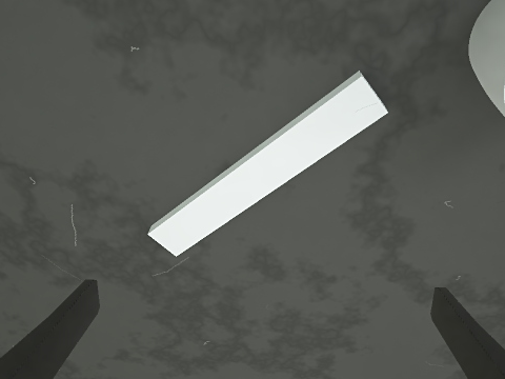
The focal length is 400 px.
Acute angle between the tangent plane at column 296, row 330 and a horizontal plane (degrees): 0
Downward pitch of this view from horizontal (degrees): 56
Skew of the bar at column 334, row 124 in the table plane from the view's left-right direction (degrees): 42
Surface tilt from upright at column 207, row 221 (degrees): 90
